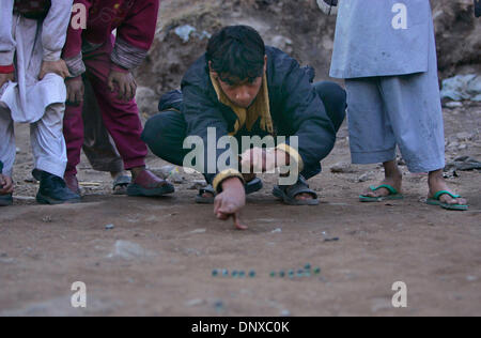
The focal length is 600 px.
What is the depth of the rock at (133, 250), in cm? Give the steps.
Edge pixels: (111, 250), (155, 254)
Real size ≈ 17.3 cm
Apparent size = √((155 − 111)² + (254 − 250)²) = 44 px
Depth = focal length × real size / apparent size = 600 × 17.3 / 44 = 235.9 cm
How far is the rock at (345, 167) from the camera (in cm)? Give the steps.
Edge pixels: (329, 168), (356, 167)
Real size ≈ 22.6 cm
Apparent size = √((356 − 329)² + (168 − 167)²) = 27 px
Depth = focal length × real size / apparent size = 600 × 22.6 / 27 = 502.2 cm
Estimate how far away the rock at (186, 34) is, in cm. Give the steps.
Edge pixels: (191, 25), (179, 38)
Real size ≈ 22.0 cm
Apparent size = √((191 − 179)² + (38 − 25)²) = 18 px
Depth = focal length × real size / apparent size = 600 × 22.0 / 18 = 733.3 cm
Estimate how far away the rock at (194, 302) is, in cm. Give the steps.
Edge pixels: (185, 303), (204, 300)
Real size ≈ 5.5 cm
Apparent size = √((204 − 185)² + (303 − 300)²) = 19 px
Depth = focal length × real size / apparent size = 600 × 5.5 / 19 = 173.7 cm
